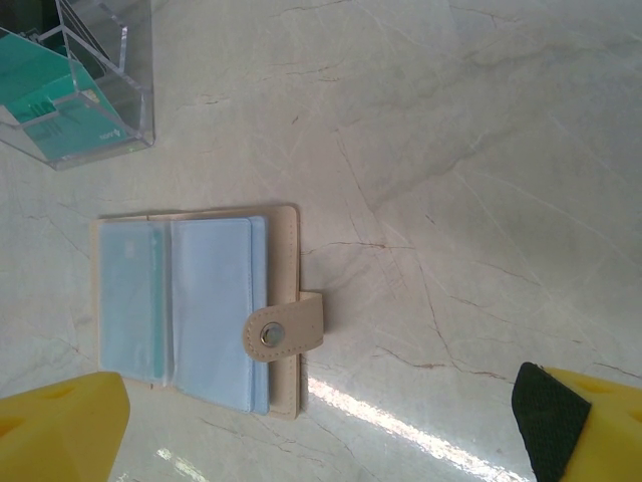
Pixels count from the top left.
depth of the spot at [438, 259]
1) 31 cm
2) 16 cm
3) 61 cm
4) 119 cm
2) 16 cm
depth of the spot at [584, 420]
1) 33 cm
2) 7 cm
3) 70 cm
4) 15 cm
2) 7 cm
depth of the card holder at [283, 270]
1) 7 cm
2) 19 cm
3) 33 cm
4) 11 cm
2) 19 cm
